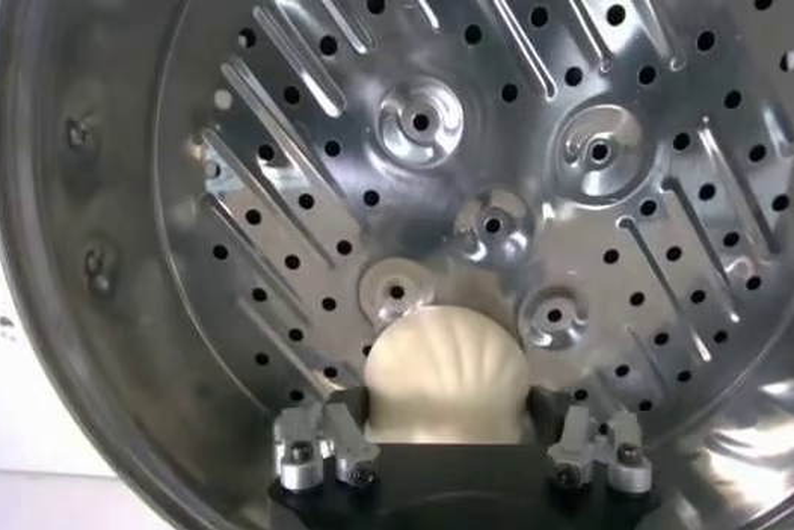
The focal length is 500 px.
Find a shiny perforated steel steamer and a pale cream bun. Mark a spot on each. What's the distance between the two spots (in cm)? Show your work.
Shiny perforated steel steamer: at (661, 242), depth: about 20.9 cm
Pale cream bun: at (444, 375), depth: about 21.9 cm
Offset across the image: about 10.9 cm
Depth offset = 21.9 - 20.9 = 1.0 cm
Distance = sqrt(offset across the image^2 + depth offset^2) = sqrt(10.9^2 + 1.0^2) = 10.9 cm
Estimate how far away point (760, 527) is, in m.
0.184
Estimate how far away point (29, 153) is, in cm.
13.6
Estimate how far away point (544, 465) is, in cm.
15.5
